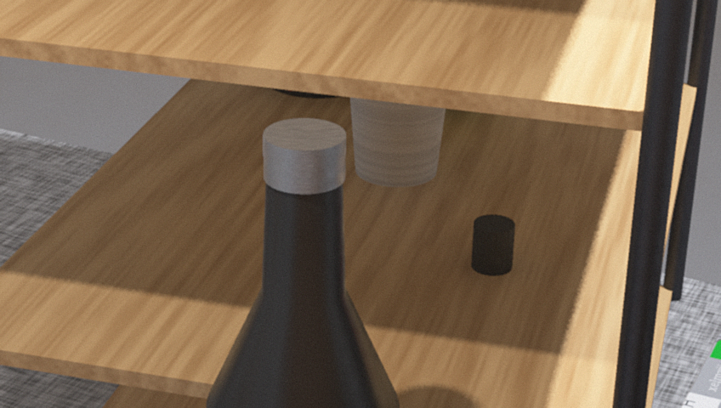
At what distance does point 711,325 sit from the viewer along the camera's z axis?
1.062 meters

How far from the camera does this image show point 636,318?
0.617 meters

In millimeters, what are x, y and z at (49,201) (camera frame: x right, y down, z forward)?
(-237, -2, 1214)

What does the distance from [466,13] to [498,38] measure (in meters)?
0.034

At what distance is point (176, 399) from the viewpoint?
0.953 metres

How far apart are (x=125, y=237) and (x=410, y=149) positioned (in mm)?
163

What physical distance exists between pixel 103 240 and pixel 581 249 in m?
0.244

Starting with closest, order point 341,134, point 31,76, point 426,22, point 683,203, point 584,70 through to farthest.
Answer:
point 341,134 < point 584,70 < point 426,22 < point 683,203 < point 31,76

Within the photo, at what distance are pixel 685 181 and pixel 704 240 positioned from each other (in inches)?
65.36

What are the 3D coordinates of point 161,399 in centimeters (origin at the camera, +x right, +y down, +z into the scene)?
(-11.9, 11.7, 95.2)

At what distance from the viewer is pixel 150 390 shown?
0.961 meters

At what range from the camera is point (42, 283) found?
77.0cm

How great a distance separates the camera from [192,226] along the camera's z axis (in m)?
0.829

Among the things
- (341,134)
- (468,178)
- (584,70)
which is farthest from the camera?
(468,178)

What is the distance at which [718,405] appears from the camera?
90.1 cm

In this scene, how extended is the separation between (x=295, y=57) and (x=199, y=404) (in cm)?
36.9

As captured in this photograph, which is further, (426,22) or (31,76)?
(31,76)

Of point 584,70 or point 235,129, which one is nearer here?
point 584,70

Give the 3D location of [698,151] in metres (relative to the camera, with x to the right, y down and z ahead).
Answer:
(0.222, -0.034, 1.046)

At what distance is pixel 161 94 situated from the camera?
321.3 cm

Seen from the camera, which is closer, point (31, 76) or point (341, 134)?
point (341, 134)

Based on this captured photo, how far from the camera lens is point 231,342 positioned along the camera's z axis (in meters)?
0.723

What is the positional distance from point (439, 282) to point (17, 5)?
243mm
